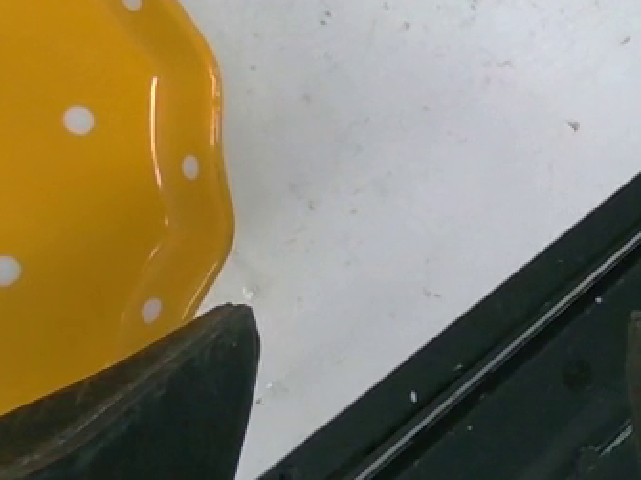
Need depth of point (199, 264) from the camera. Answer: roughly 0.240m
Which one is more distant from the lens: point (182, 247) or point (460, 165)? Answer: point (460, 165)
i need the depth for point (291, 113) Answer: roughly 0.307m
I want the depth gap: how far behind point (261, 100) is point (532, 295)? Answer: roughly 0.049m
